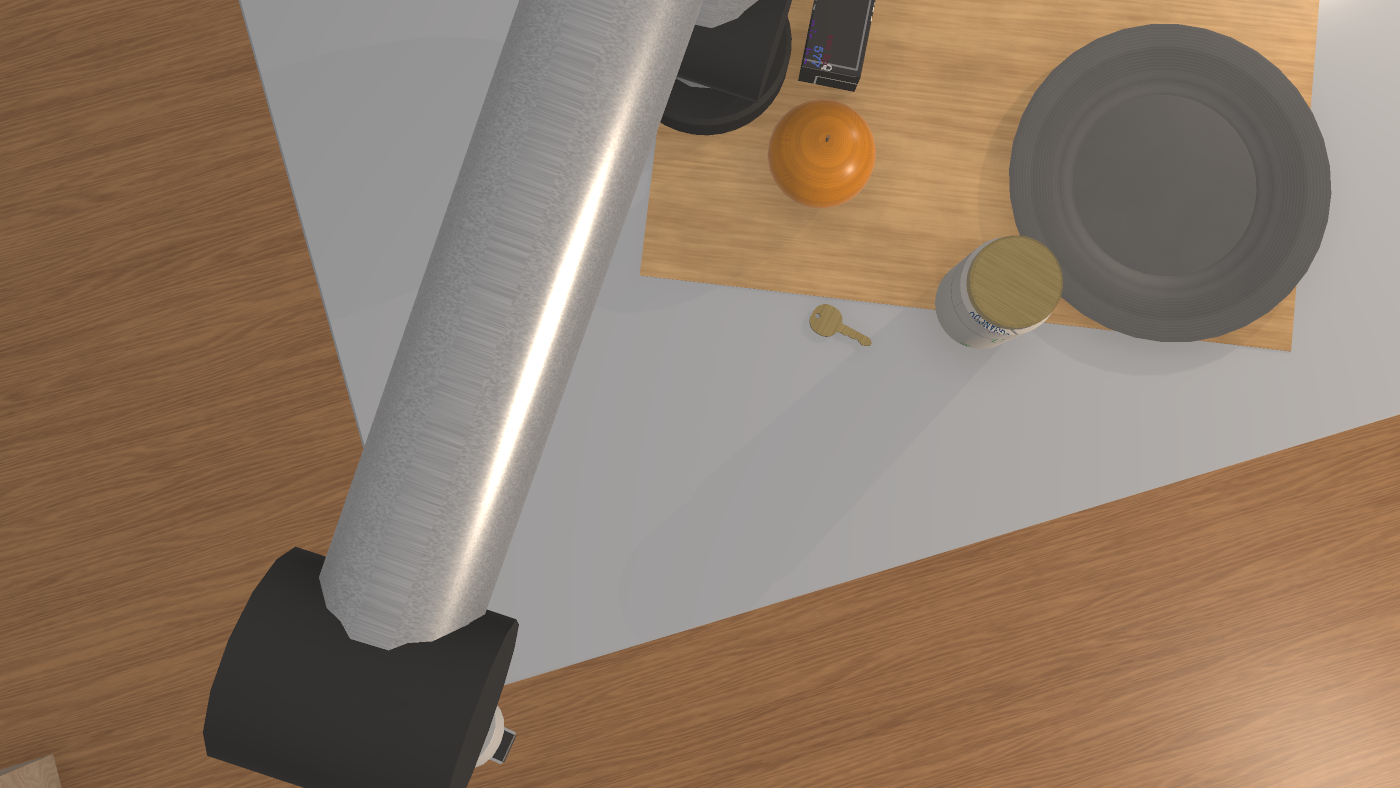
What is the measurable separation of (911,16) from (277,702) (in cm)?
72.7

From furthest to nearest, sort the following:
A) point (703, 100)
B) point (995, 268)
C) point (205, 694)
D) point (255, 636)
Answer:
point (205, 694) > point (703, 100) > point (995, 268) > point (255, 636)

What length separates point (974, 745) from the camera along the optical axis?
1.71m

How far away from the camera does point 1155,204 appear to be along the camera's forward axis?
984mm

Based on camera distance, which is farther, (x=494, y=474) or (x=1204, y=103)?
(x=1204, y=103)

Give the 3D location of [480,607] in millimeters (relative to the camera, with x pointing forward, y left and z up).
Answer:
(571, 101, -98)

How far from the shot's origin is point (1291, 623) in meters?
1.73

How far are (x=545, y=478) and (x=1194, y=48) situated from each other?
2.017 ft

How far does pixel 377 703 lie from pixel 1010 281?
0.53 metres

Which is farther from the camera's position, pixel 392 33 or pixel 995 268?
pixel 392 33

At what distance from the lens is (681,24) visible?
547 millimetres

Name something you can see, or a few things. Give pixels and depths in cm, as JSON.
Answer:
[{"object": "plate", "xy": [1171, 181], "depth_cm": 98.5}]

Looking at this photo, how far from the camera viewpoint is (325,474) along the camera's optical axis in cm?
173.0

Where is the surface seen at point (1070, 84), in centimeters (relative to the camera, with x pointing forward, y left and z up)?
(98.1, -29.3, 24.4)

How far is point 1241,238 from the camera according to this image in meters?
0.98

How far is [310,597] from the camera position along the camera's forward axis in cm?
55.3

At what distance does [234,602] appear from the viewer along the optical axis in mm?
1716

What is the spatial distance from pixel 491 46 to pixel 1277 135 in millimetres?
628
